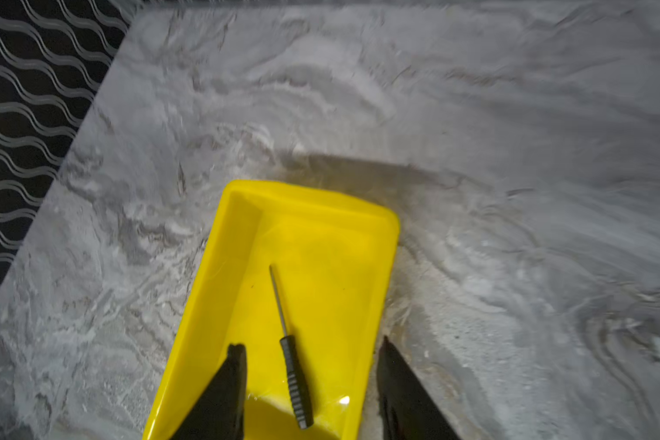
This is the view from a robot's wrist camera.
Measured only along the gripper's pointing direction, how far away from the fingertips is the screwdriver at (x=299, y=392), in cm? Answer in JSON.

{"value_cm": 11.1}

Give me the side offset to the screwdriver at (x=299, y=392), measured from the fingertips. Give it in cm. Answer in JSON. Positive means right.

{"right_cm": -2.0}

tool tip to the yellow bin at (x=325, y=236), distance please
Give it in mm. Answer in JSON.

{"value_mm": 238}

